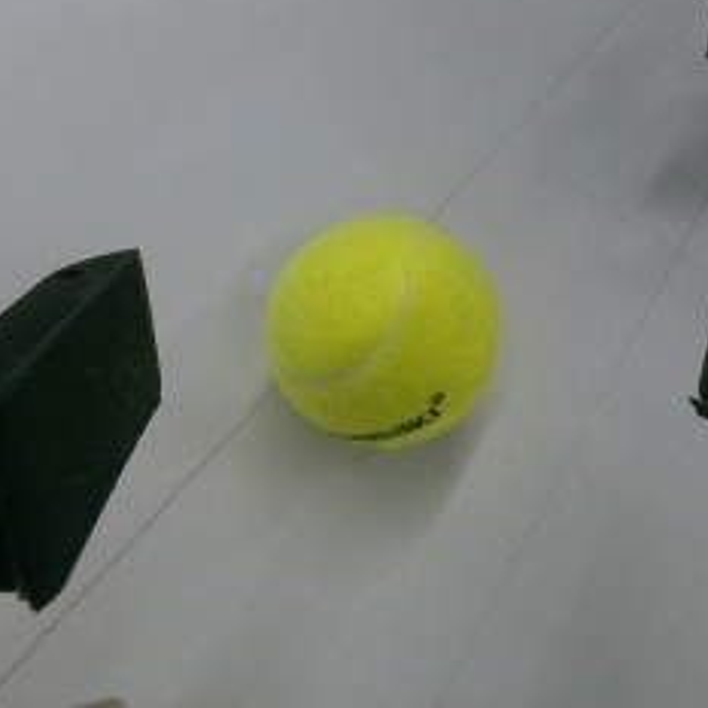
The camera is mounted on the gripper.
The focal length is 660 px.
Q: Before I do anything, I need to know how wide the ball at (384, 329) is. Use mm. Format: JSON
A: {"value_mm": 63}
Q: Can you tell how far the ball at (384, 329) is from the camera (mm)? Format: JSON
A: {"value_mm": 162}
